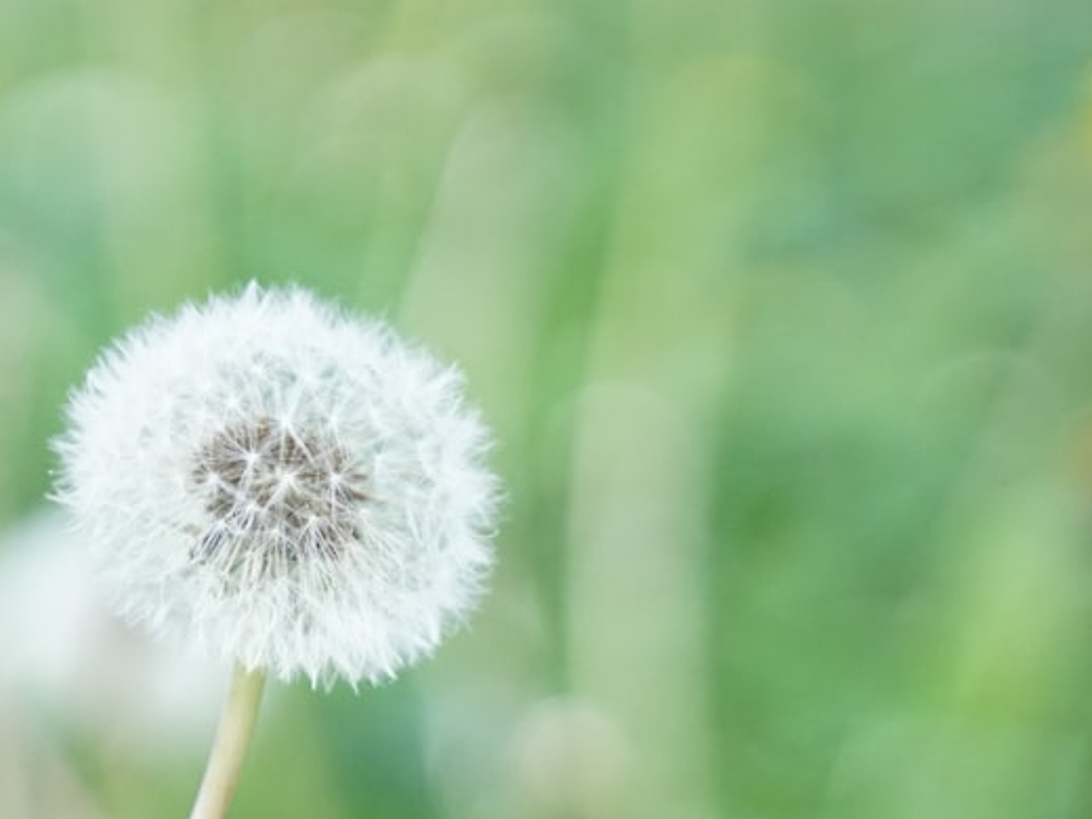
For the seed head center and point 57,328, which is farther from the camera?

point 57,328

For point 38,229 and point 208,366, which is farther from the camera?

point 38,229

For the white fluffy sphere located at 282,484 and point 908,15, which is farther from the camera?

point 908,15

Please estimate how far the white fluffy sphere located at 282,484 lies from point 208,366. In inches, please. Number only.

0.5

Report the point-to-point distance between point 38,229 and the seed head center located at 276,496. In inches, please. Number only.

16.9

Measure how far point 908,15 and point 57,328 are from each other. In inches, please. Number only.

12.3

